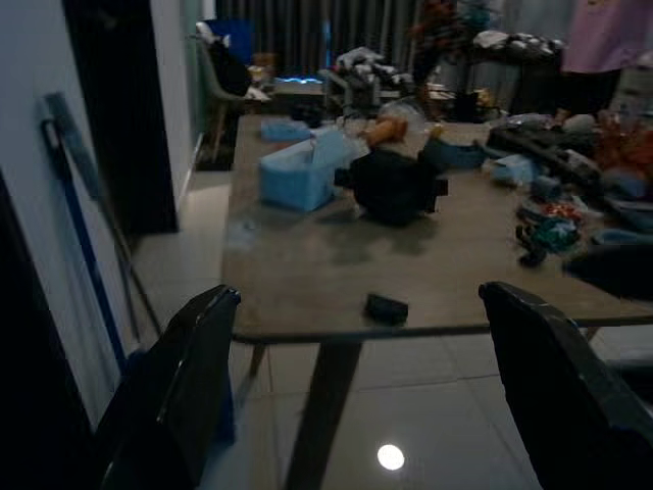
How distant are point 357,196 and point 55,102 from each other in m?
0.583

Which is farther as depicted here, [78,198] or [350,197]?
[78,198]

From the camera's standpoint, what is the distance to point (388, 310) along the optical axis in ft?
1.074

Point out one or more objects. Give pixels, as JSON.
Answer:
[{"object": "pale blue box", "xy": [296, 175]}]

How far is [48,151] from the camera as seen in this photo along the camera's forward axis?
69.6 centimetres

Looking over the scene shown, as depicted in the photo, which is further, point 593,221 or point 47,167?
point 47,167

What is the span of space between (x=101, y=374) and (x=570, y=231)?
919 mm

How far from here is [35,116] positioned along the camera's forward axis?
654 millimetres

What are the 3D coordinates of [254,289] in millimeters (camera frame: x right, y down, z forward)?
(-66, 40, 364)

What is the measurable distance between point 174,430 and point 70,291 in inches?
32.21

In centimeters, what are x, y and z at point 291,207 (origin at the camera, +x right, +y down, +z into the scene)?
(-4.7, -4.3, 49.8)

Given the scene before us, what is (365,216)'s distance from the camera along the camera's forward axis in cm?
48.4

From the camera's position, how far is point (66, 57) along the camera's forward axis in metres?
0.805

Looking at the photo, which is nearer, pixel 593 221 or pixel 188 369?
pixel 188 369

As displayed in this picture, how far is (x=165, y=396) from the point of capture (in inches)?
2.65

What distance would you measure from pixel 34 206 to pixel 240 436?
0.731 metres

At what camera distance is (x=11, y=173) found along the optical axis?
56.9cm

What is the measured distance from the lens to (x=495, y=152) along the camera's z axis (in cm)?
72.8
